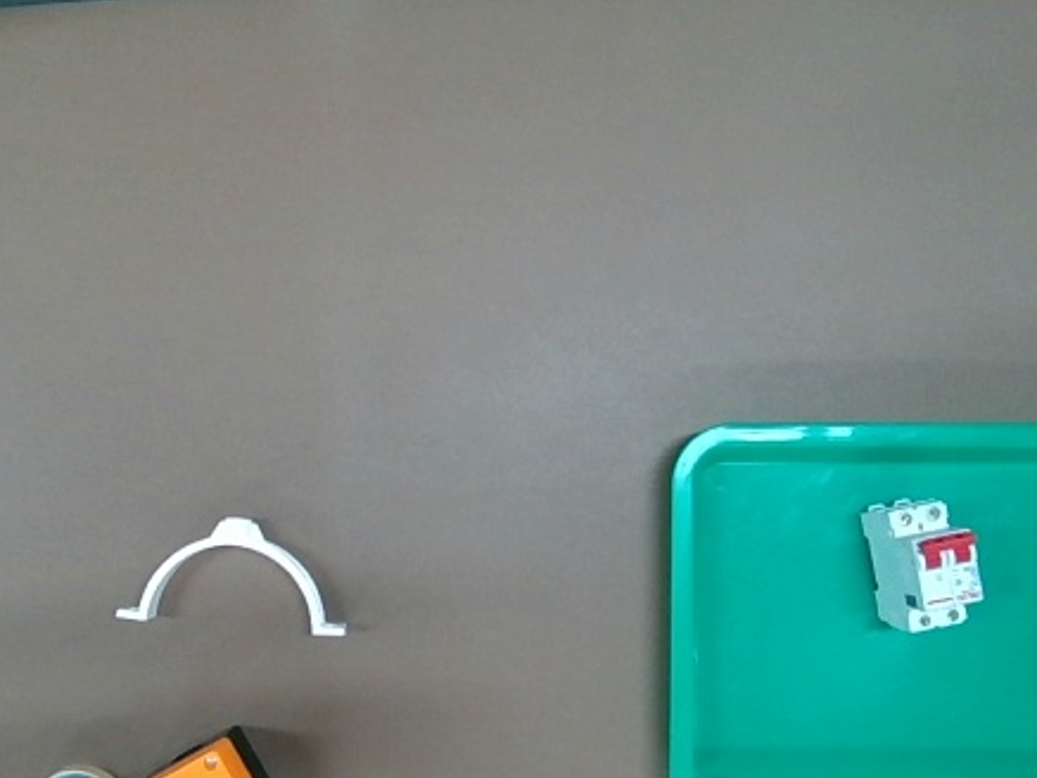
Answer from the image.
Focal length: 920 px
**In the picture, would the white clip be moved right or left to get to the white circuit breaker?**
right

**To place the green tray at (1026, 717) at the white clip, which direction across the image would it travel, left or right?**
left

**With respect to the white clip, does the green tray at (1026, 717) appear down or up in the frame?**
down

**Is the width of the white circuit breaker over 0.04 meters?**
yep

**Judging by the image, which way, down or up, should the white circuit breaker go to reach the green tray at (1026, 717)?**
down

